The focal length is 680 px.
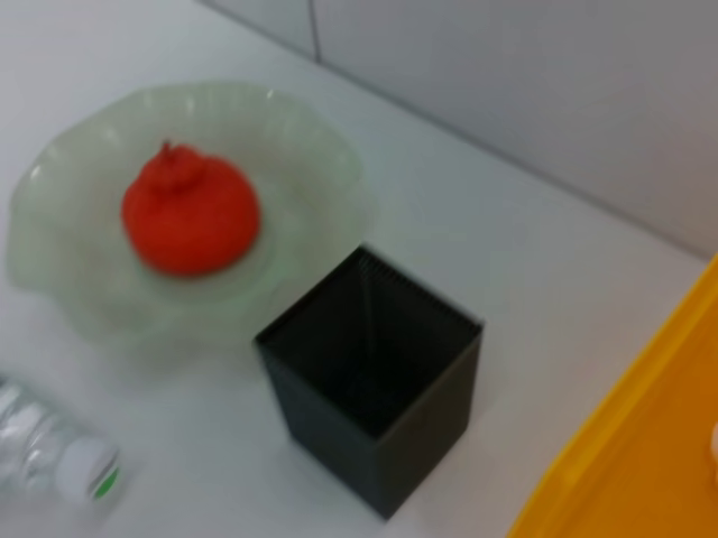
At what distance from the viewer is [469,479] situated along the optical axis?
36.0 centimetres

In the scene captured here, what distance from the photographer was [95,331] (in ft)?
1.374

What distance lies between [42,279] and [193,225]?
0.299 feet

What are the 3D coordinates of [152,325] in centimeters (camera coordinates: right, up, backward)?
(-13.4, -3.4, -42.5)

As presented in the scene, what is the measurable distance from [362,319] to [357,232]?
0.114 m

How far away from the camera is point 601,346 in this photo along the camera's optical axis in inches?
15.84

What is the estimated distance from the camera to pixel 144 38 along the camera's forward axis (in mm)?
608

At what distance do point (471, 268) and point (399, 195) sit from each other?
0.263ft

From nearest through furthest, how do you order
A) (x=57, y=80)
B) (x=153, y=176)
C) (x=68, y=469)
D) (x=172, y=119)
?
(x=68, y=469), (x=153, y=176), (x=172, y=119), (x=57, y=80)

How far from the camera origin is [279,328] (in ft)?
0.969

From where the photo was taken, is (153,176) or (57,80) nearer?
(153,176)

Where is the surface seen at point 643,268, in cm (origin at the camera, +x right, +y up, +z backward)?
(17.6, 0.1, -43.4)

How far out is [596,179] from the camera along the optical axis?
1.529ft

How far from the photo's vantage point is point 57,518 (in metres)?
0.360

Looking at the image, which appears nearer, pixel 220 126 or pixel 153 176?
pixel 153 176

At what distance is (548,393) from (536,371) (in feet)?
0.049

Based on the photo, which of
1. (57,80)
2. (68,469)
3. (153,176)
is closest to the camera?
(68,469)

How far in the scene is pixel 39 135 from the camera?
540 millimetres

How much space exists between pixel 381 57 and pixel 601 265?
9.13 inches

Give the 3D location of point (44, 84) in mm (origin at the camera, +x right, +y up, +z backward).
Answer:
(-271, 157, -578)

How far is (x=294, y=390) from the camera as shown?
0.968 feet

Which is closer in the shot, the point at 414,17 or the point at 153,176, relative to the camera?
the point at 153,176

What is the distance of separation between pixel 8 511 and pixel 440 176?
33.8 centimetres
